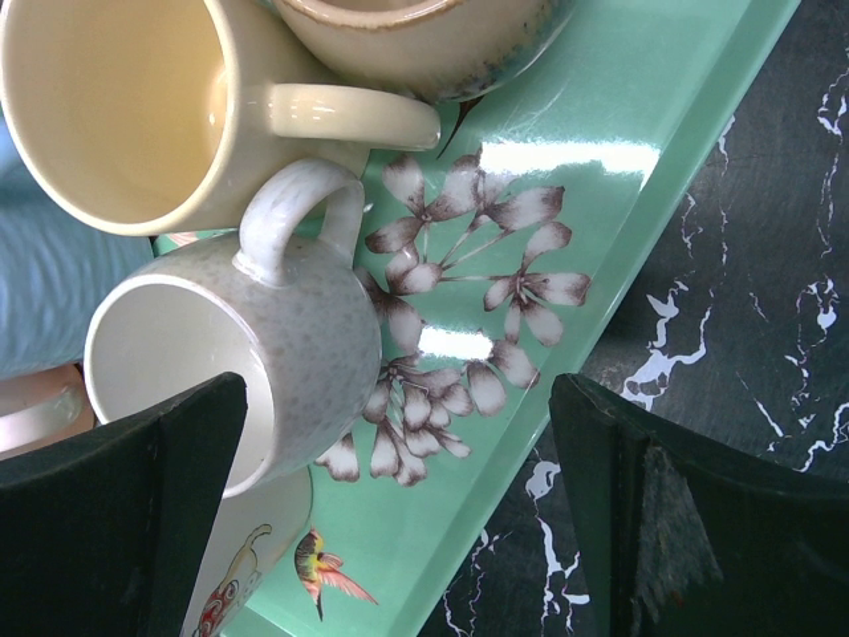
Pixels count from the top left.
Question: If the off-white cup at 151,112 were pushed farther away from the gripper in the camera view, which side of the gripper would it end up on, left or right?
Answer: left

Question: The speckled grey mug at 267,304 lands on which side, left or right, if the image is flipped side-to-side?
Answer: right

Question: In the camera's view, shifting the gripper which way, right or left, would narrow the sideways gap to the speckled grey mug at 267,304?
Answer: left

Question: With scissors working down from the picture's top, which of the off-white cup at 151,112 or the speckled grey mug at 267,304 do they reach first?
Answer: the off-white cup

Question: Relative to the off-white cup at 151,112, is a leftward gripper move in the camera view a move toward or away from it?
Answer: toward

